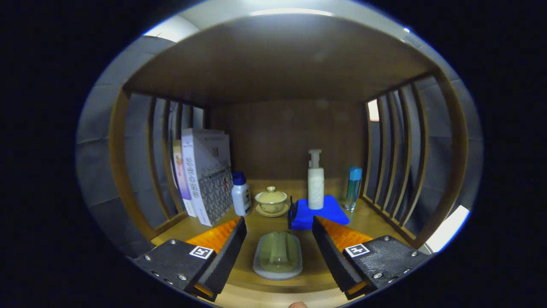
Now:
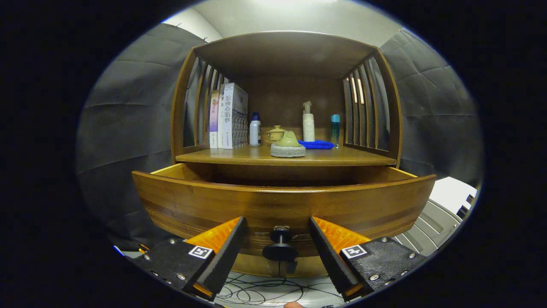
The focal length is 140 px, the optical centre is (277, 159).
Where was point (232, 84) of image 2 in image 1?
[191, 137]
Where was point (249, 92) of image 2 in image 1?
[230, 130]
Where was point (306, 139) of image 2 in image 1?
[311, 205]
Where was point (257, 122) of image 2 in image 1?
[241, 188]
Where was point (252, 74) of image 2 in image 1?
[233, 101]
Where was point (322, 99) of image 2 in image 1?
[336, 134]
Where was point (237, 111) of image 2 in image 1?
[210, 174]
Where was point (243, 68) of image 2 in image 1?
[216, 95]
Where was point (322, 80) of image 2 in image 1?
[335, 104]
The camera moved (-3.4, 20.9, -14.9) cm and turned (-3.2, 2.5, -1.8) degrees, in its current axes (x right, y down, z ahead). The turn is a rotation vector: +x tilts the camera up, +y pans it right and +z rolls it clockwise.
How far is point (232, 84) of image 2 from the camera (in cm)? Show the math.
Same point in image 1: (191, 137)
Lens distortion: too large to triangulate
Depth ≈ 37.8 cm
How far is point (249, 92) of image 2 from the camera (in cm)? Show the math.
Same point in image 1: (230, 130)
Lens distortion: too large to triangulate
Depth ≈ 57.1 cm
